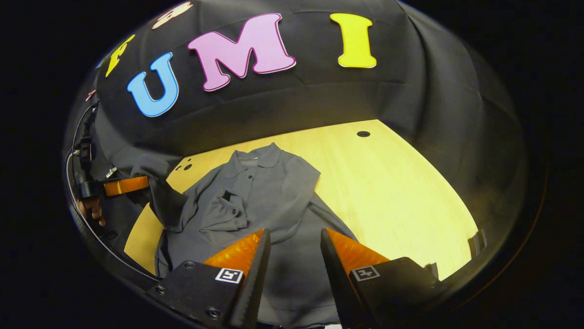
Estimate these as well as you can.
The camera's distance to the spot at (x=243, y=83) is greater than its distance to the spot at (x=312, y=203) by one hundred seventy-nine millimetres.
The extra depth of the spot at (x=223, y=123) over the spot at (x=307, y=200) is three hundred thirty-six millimetres.
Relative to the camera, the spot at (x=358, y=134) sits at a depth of five hundred ninety-seven millimetres.
